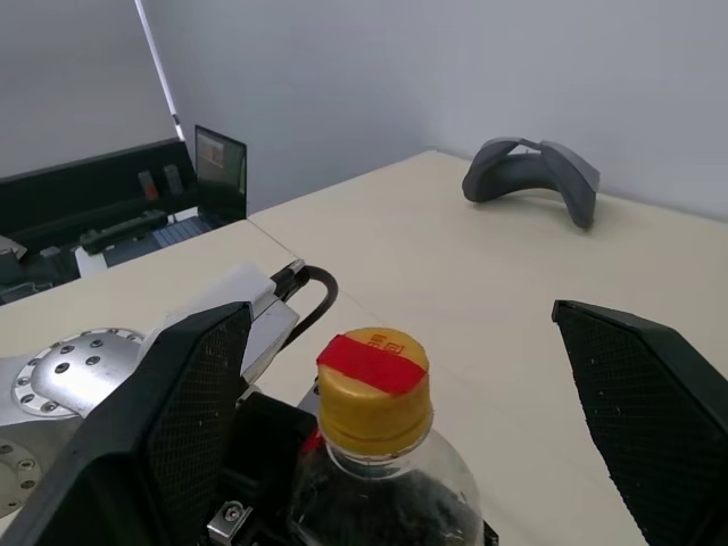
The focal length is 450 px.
farther target (the bottle at x=382, y=479, pixel x=560, y=178) = pixel x=560, y=178
pixel x=684, y=207 behind pixel x=627, y=498 (depth) = 18 in
estimated depth of pixel x=77, y=405 = 7 in
pixel x=27, y=391 distance from viewpoint = 7 in
nearest to cam (pixel x=282, y=286|pixel x=203, y=399) = pixel x=203, y=399
